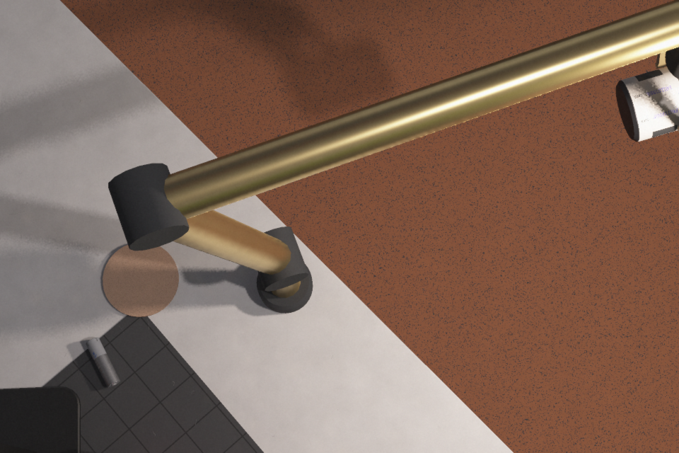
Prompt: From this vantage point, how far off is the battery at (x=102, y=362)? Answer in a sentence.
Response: The camera sees the battery at (x=102, y=362) at a depth of 1.65 metres.

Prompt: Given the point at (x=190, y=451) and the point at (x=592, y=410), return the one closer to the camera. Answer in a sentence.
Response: When the point at (x=190, y=451) and the point at (x=592, y=410) are compared by distance to the camera, the closer is the point at (x=190, y=451).

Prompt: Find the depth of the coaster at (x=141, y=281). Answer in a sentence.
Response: In this image, the depth of the coaster at (x=141, y=281) is roughly 1.68 metres.

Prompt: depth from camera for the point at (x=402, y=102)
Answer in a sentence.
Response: In camera coordinates, the point at (x=402, y=102) has a depth of 1.14 metres.

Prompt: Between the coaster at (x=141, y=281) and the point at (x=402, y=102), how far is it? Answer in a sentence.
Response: The vector from the point at (x=402, y=102) to the coaster at (x=141, y=281) has a length of 0.66 metres.

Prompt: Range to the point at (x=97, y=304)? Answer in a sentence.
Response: Looking through the camera, the point at (x=97, y=304) is about 1.68 metres away.

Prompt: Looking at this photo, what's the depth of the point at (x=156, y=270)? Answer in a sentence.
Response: Measured from the camera, the point at (x=156, y=270) is 1.69 metres away.

